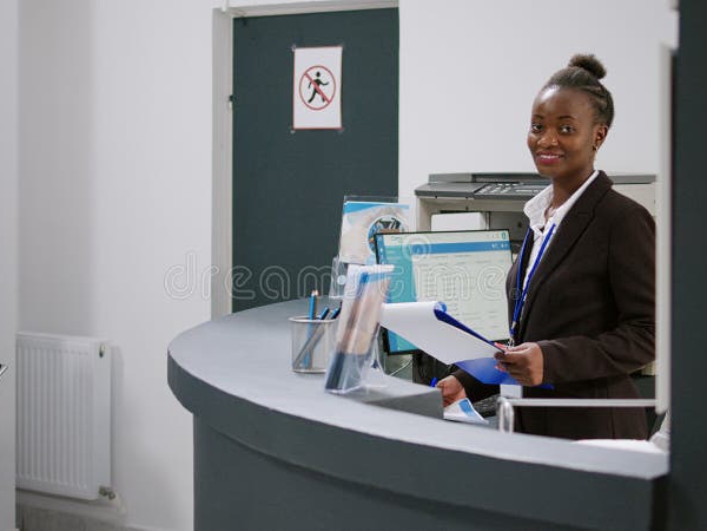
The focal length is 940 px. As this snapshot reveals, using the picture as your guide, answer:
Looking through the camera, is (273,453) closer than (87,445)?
Yes

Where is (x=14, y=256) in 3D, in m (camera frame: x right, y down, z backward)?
(-1.38, -0.04, -3.81)

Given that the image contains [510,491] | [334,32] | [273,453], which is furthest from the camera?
[334,32]

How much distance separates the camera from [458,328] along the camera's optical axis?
63.2 inches

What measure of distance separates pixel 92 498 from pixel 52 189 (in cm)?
140

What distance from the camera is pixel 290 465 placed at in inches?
58.6

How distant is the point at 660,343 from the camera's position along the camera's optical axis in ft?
3.62

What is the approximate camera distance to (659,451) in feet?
3.96

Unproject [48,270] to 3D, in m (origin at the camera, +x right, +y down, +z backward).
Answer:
(-1.41, 0.02, -4.32)

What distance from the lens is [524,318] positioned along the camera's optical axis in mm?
1921

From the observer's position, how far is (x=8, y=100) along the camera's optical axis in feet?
12.3

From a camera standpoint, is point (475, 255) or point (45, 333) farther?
point (45, 333)

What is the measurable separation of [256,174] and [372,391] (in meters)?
2.60

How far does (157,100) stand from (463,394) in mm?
2519

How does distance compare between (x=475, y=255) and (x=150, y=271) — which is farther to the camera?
(x=150, y=271)

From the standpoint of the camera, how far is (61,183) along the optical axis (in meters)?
4.27

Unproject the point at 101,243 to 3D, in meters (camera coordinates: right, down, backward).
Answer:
(-1.13, -0.10, -4.21)

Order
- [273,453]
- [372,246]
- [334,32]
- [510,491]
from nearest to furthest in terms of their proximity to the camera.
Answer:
1. [510,491]
2. [273,453]
3. [372,246]
4. [334,32]

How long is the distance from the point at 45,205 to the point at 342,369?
3129 mm

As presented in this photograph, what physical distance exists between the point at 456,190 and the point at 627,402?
4.23ft

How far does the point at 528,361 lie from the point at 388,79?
7.63 ft

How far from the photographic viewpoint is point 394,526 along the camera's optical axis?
1.30 m

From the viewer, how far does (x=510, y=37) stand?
3.37 metres
